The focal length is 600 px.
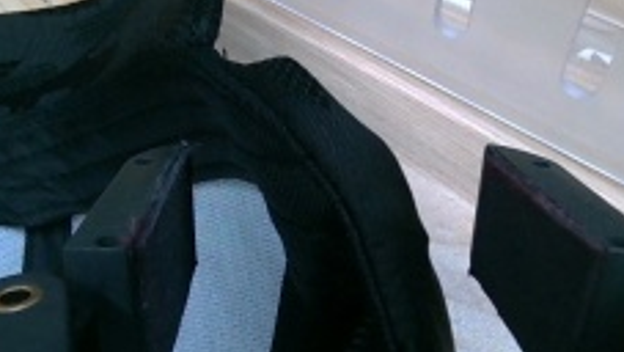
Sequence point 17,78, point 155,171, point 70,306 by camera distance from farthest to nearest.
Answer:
point 17,78 > point 155,171 > point 70,306

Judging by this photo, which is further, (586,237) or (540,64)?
(540,64)

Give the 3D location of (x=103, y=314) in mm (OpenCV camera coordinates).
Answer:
(-26, 17, 73)

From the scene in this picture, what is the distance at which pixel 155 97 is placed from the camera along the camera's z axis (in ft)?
0.526

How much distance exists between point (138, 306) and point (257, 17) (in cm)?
16.1

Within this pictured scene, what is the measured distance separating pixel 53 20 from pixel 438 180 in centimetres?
14.6

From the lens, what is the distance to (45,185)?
0.562ft

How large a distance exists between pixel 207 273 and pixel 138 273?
8.9 centimetres

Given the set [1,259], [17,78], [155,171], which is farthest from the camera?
[17,78]

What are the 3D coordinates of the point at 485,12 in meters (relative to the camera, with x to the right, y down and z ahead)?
(0.047, -0.045, 0.164)

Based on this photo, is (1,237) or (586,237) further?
(1,237)

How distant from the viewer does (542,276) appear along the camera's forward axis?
0.281ft

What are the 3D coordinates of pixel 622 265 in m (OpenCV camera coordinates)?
(0.037, 0.011, 0.073)

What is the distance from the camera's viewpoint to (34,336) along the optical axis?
0.061m

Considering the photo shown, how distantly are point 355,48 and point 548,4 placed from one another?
73mm

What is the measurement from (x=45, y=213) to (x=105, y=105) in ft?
0.115

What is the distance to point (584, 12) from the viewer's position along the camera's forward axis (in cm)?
14.6

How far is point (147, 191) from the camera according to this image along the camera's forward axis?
0.279 feet

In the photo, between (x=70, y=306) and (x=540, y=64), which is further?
(x=540, y=64)

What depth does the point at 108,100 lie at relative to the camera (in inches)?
6.59

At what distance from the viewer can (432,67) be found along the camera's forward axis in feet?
0.627

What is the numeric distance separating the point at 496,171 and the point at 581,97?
0.082m

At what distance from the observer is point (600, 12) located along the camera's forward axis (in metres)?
0.144
